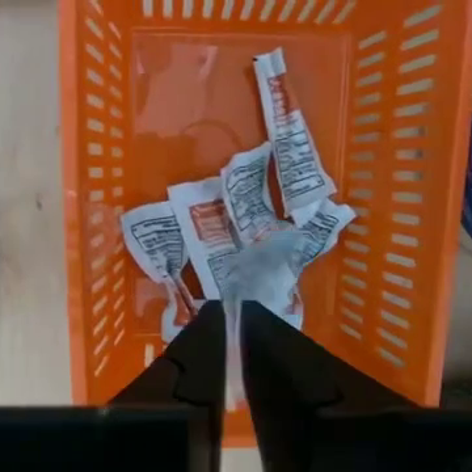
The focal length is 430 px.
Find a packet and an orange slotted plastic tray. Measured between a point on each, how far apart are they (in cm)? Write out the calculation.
Packet: at (308, 185), depth ~ 16.2 cm
Orange slotted plastic tray: at (159, 87), depth ~ 16.1 cm
Difference in the image plane ~ 6.8 cm
Depth difference = 16.2 - 16.1 = 0.1 cm
Distance = sqrt(difference in the image plane**2 + depth difference**2) = sqrt(6.8**2 + 0.1**2) = 6.8 cm
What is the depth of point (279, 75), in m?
0.16
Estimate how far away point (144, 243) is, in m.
0.16
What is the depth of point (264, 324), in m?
0.09
